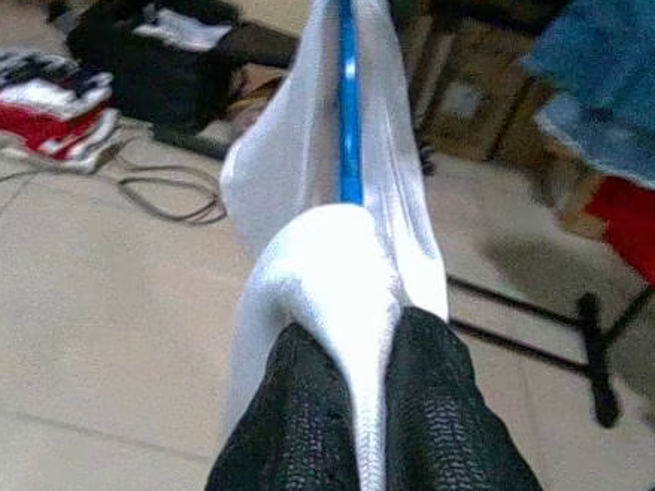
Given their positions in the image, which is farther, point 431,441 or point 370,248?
point 370,248

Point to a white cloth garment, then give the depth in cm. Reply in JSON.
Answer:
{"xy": [333, 212], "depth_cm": 9.9}

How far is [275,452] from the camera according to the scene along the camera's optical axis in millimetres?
61

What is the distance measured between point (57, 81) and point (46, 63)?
0.080m

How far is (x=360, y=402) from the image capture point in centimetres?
7.1

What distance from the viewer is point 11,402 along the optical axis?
88.5 cm

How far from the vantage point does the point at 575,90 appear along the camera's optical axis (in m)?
1.007

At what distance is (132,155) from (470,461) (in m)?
1.516

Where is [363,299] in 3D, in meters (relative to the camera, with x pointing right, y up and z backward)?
(0.005, -0.007, -0.082)

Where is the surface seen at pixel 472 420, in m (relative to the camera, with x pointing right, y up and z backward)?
(0.016, -0.019, -0.065)

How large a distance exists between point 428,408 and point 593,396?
4.040ft

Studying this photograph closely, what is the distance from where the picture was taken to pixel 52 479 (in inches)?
31.89

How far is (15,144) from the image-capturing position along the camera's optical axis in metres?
1.327

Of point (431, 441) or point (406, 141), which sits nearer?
point (431, 441)

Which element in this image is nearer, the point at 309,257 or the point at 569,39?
the point at 309,257

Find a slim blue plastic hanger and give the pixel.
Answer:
[346,72]

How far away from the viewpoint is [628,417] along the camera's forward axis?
3.748 feet

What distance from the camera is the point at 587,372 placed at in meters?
1.206
